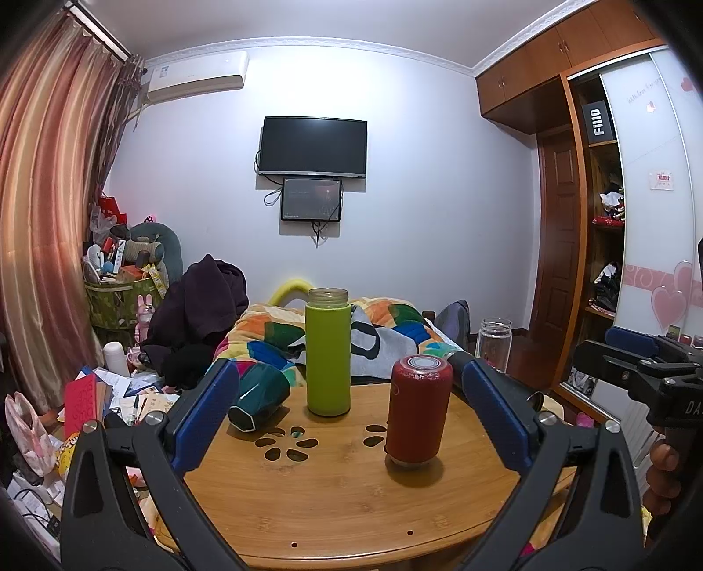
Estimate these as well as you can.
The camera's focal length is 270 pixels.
Tell me if the red cup located at x=418, y=410 is nearer to the camera than 100 mm. Yes or no? No
From the camera's point of view, is the wooden table located at x=333, y=504 or the spot at pixel x=255, y=202 farther away? spot at pixel x=255, y=202
Camera distance of the spot at pixel x=330, y=110 (millimetres)? Number only. 1680
Checking: how far is the teal cup located at x=259, y=397 from my camera right now (millimetres)? Number only. 306
How far is the green bottle located at x=328, y=351 from where the picture was taken (millimetres)? Number only. 345
Say how far the wooden table located at x=333, y=504 is from the teal cup located at x=259, y=397. [millimetres] Number only. 165
Compare the depth of the spot at pixel x=257, y=170 and the spot at pixel x=272, y=352; which is closer to the camera? spot at pixel x=272, y=352
